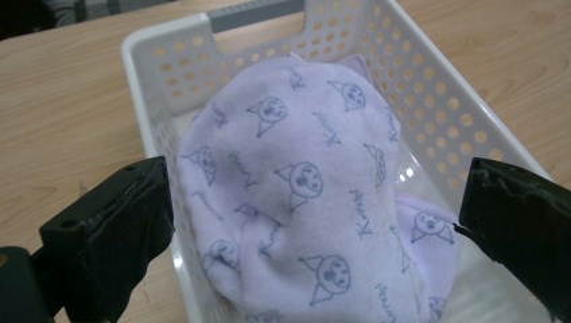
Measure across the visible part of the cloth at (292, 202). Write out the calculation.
Real size ≈ 13.6 cm
Edges: (192, 223), (395, 181)
Size in the image = √((395 - 192)² + (223 - 181)²) = 207 px
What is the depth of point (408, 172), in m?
0.26
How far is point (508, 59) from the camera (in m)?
0.33
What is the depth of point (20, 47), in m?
0.30
